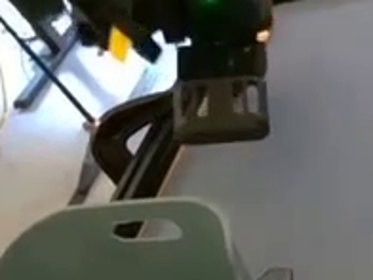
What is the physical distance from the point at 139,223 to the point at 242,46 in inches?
4.66

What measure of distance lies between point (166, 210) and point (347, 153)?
0.13 m

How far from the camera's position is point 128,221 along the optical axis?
329 millimetres

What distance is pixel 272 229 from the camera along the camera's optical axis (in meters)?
0.36

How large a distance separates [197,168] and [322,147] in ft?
0.32

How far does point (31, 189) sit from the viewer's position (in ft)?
7.38

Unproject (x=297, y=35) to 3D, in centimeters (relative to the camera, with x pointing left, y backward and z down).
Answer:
(-9.1, -50.3, -8.5)

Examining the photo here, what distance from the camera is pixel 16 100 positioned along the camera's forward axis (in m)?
2.80

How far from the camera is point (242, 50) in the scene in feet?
1.21

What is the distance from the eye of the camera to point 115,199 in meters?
0.44

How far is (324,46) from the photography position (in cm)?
47.2

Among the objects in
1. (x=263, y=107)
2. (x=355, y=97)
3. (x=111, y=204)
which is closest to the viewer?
(x=111, y=204)

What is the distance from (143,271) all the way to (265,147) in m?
0.12

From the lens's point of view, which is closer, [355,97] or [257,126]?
[257,126]

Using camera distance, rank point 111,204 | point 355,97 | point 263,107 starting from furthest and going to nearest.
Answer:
point 355,97 → point 263,107 → point 111,204

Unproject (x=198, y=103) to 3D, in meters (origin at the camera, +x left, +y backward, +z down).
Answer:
(-0.009, -0.363, -0.020)

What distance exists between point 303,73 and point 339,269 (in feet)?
0.61

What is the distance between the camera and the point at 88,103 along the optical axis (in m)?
2.49

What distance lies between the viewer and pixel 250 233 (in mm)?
371

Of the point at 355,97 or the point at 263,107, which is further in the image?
the point at 355,97

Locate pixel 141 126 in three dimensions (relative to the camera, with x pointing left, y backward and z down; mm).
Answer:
(31, -490, -9)

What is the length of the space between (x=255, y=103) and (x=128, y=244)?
0.348 feet

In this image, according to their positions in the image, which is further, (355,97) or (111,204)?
(355,97)
